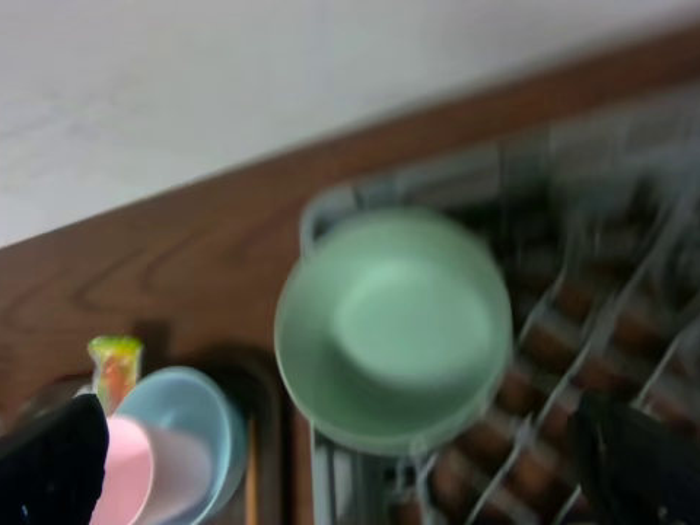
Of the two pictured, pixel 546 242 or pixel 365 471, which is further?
pixel 546 242

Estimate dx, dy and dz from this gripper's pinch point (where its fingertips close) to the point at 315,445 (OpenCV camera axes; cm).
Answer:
(-1.5, 6.7, 16.6)

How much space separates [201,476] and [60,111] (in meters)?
0.34

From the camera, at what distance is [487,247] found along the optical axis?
357 millimetres

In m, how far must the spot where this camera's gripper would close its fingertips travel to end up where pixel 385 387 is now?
0.18

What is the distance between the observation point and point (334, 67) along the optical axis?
0.40 meters

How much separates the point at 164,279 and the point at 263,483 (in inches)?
9.09

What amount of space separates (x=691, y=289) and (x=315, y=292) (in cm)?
23.5

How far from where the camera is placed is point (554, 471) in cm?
29.4

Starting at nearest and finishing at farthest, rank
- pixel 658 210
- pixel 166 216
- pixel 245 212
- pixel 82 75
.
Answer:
pixel 658 210 < pixel 82 75 < pixel 245 212 < pixel 166 216

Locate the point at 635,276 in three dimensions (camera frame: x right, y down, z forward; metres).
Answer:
(0.186, 0.009, 0.316)

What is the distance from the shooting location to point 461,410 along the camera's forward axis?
0.24 m

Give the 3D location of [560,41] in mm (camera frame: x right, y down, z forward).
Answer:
(178, -187, 405)

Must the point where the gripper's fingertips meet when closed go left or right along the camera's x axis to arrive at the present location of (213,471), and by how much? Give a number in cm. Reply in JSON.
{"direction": "left", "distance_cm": 10.0}

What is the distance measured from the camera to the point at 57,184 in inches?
19.52

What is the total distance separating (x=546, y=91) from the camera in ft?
1.36

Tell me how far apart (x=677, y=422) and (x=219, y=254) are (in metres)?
0.38

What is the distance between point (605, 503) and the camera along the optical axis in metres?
0.09

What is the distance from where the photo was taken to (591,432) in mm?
91

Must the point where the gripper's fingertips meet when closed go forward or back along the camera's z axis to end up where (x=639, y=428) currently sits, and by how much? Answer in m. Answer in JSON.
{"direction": "back", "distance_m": 0.017}

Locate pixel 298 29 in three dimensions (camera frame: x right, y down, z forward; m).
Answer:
(-0.041, -0.181, 0.365)

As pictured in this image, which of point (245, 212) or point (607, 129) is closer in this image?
point (607, 129)

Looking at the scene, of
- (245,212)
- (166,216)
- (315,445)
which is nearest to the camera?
(315,445)

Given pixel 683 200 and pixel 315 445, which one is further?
pixel 683 200

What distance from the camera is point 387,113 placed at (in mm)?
454

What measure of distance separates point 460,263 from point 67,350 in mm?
434

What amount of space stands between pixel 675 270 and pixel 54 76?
0.48 meters
